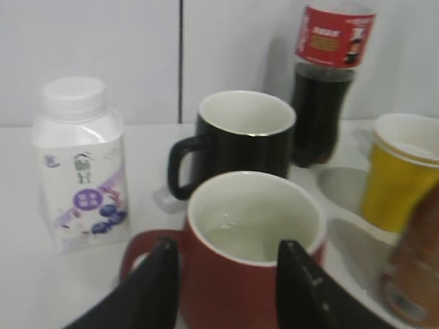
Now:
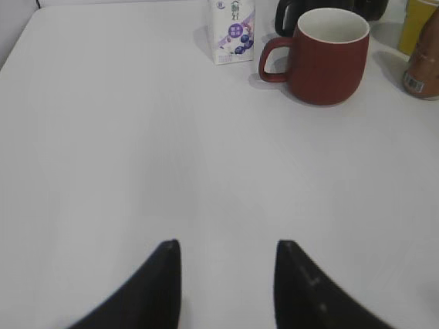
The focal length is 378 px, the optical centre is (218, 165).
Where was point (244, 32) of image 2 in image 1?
[107, 201]
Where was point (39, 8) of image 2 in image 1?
out of view
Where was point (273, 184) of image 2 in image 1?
out of view
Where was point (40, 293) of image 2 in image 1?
out of view
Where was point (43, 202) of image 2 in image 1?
out of view
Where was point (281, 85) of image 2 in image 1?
hidden
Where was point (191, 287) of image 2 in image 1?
out of view
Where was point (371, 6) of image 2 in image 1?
[314, 148]
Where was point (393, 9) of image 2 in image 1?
[345, 149]
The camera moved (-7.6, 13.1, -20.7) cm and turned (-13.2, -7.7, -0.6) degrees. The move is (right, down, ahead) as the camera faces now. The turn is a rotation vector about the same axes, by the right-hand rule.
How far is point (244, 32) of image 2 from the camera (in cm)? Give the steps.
Match in image 1: (107, 201)
Lens distortion: small
Without the rotation = (107, 201) rotated by (13.2, 7.7, 0.6) degrees = (160, 113)
Shift in x = 160 - 244 = -84 px
Pixels from centre = 160 - 218 = -58 px
Depth = (focal length * move right - pixels from centre * move ahead) / shift = (378 * (-7.6) - (-58) * (-20.7)) / (-84) = (-2872.8 - 1200.6) / (-84) = -4073.4 / (-84) = 48.5 cm
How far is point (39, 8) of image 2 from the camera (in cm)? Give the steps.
Match in image 1: out of view, so can't triangulate
Depth by eye ~ 64.1 cm
